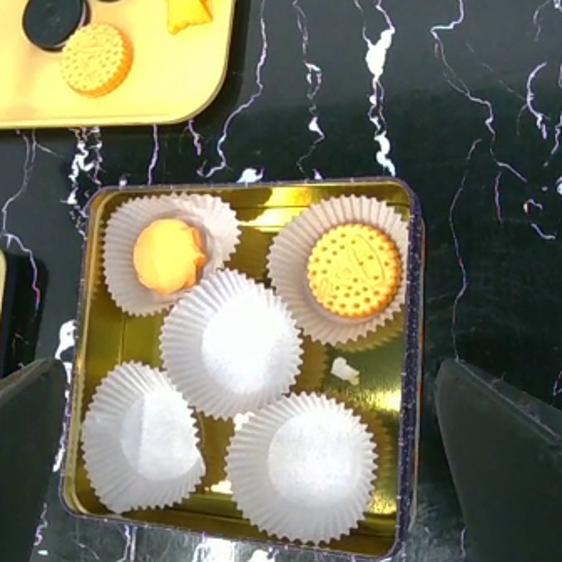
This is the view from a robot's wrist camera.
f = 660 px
1. Which of the gripper's sides, right or left, faces the orange cookie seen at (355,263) from the wrist camera's view?
right
2. From the camera's view, which side of the gripper, right or left, is opposite the side the orange cookie is on?
left
